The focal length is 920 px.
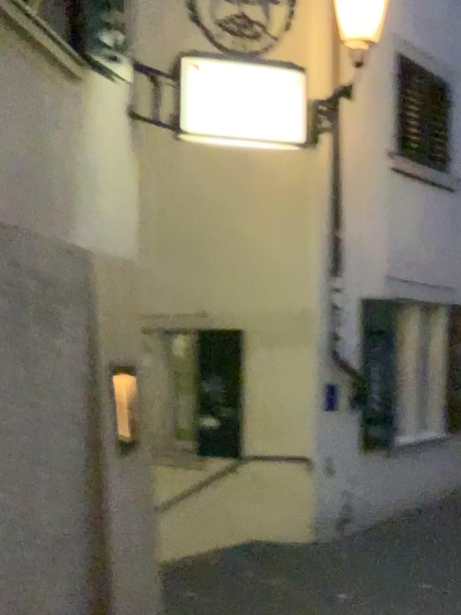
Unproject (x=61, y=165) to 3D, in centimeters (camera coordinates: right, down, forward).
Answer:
(-66, -55, 365)

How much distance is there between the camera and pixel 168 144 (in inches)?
193

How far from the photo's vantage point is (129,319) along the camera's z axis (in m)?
4.69

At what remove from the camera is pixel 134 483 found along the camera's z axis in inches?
171

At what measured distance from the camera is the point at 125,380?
4.38 metres

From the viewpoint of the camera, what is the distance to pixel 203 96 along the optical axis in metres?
4.95

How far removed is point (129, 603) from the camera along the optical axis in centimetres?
420

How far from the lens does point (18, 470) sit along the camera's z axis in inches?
128

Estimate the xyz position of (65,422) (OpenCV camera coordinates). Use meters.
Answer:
(-0.67, 0.47, 3.73)

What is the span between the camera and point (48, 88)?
11.7 feet

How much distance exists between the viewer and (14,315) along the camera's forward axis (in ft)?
10.6
